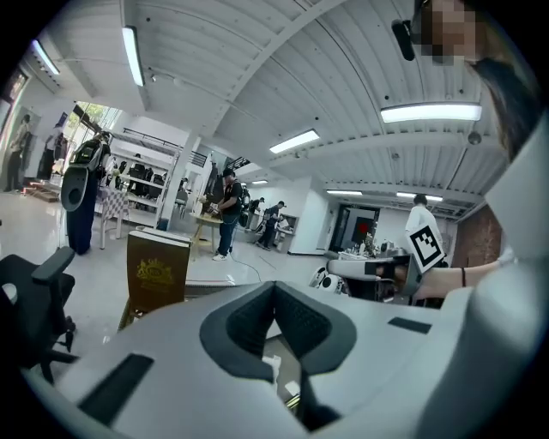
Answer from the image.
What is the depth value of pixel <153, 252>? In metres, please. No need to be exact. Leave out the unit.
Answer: 0.23
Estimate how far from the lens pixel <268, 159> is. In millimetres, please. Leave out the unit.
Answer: 3959
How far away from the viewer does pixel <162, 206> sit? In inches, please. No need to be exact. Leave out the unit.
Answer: 101
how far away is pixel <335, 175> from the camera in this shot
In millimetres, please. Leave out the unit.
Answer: 3598
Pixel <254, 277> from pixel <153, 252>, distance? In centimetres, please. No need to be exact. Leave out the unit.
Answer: 198
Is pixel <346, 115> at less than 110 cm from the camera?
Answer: No.
